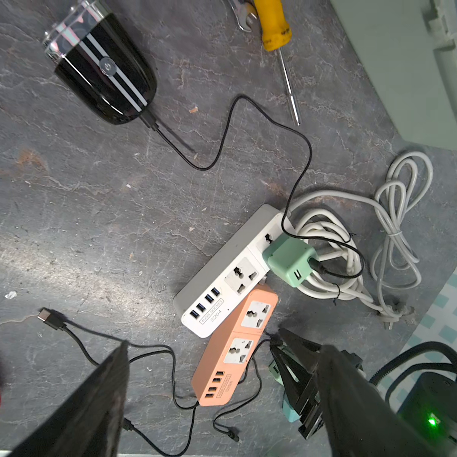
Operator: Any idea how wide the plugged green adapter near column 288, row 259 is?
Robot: About 5 cm
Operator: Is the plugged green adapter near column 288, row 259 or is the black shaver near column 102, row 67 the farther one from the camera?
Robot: The plugged green adapter
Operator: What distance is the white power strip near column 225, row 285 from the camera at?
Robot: About 28 cm
